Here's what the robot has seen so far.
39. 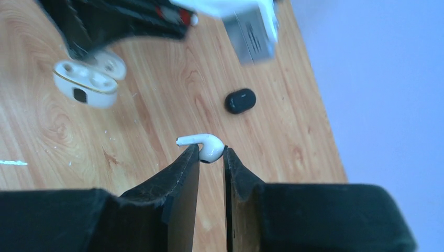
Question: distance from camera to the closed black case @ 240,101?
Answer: approx. 39.4cm

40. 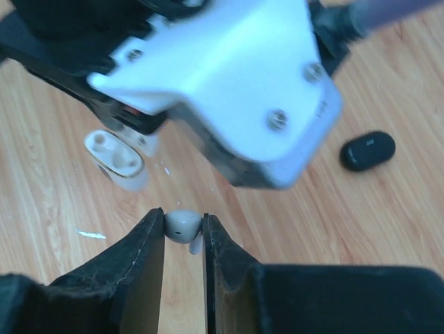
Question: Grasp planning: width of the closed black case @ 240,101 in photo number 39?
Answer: approx. 3.9cm

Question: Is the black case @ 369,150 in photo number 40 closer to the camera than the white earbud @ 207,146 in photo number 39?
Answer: no

